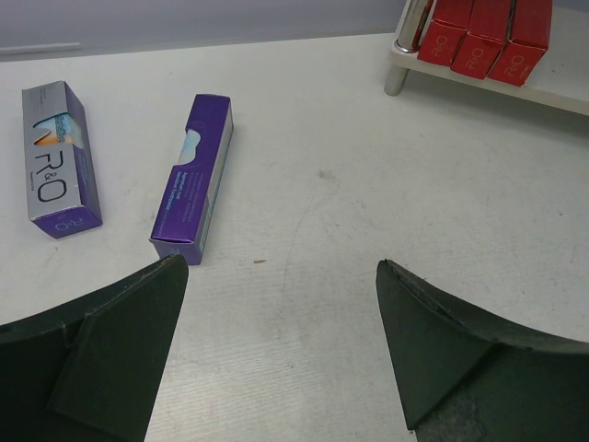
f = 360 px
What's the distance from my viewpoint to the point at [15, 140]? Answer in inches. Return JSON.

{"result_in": 16.6}

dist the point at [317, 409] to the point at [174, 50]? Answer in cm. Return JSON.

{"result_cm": 49.7}

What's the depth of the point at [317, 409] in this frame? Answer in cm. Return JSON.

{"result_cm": 29.3}

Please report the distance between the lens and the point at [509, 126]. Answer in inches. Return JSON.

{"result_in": 18.4}

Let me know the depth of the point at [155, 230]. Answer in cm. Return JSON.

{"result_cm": 31.5}

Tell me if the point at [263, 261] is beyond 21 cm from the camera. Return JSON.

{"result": true}

